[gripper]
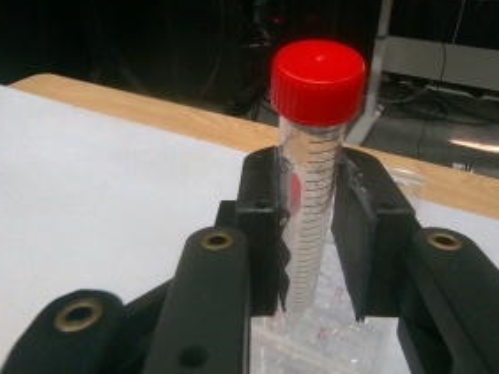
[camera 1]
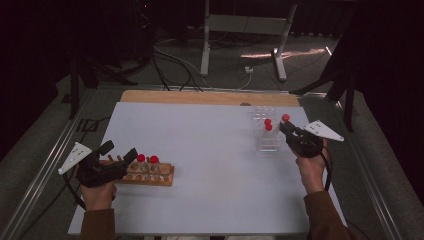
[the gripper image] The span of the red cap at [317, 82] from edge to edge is 1.7 centimeters.
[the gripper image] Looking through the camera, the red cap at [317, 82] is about 6.6 centimeters away.
